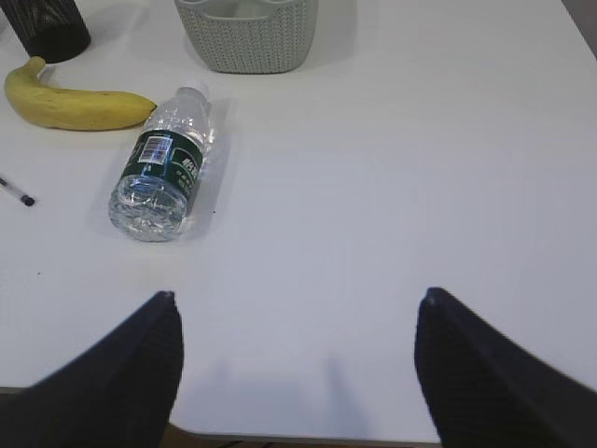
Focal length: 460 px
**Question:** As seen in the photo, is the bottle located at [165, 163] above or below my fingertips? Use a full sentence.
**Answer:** The bottle located at [165, 163] appears above the fingertips in the photo.

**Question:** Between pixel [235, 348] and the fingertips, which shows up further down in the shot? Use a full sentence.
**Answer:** In the shot, pixel [235, 348] appears further down.

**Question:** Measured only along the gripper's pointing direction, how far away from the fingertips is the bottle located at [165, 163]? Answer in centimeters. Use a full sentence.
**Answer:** The axial distance from the jaws to the bottle located at [165, 163] is 26.7cm.

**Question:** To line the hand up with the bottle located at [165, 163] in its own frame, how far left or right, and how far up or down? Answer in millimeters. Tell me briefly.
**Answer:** It's 104mm left and 53mm down in the gripper's frame.

